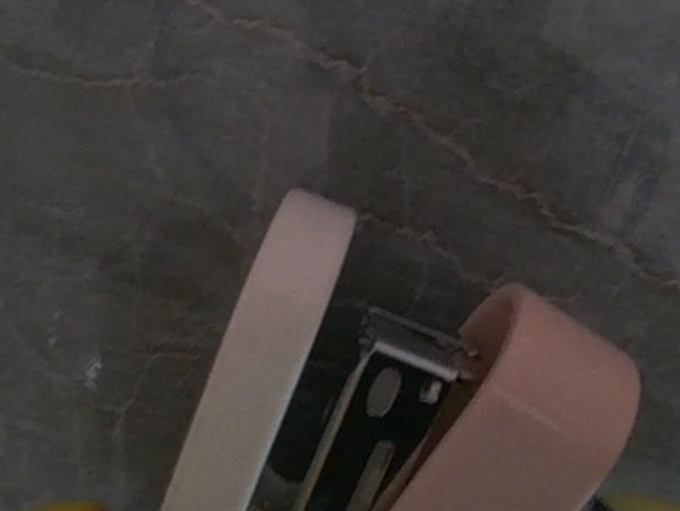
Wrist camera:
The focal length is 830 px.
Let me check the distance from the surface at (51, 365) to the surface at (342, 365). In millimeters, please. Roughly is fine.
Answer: Approx. 39 millimetres.
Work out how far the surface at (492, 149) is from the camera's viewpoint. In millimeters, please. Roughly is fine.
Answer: Approx. 98 millimetres.
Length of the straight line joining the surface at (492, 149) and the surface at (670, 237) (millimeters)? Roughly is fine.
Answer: Approx. 24 millimetres.
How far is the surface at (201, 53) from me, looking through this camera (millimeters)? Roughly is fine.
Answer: Approx. 98 millimetres.
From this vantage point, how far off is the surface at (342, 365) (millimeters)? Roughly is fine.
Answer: Approx. 105 millimetres.
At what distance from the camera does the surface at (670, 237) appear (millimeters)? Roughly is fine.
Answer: Approx. 99 millimetres.
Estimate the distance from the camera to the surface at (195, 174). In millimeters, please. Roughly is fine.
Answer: Approx. 102 millimetres.
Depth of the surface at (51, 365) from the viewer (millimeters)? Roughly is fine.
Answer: Approx. 110 millimetres.
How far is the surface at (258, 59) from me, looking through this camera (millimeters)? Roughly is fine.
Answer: Approx. 98 millimetres.
